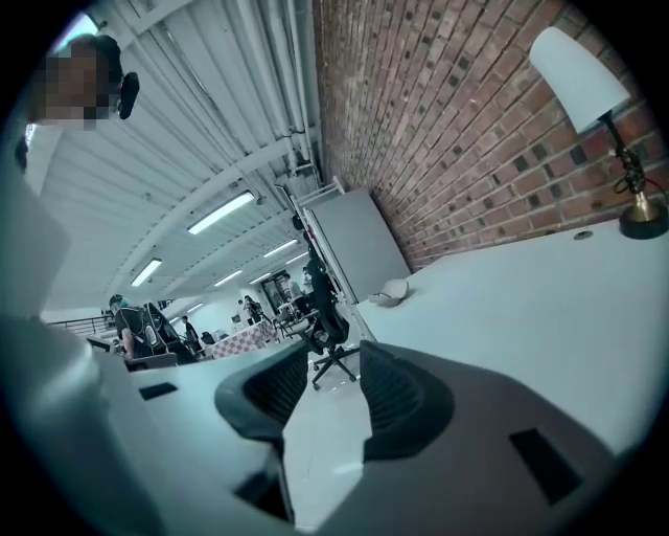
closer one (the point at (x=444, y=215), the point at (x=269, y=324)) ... point at (x=444, y=215)
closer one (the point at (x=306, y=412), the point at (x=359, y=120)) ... point at (x=359, y=120)
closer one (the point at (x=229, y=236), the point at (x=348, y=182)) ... point at (x=348, y=182)
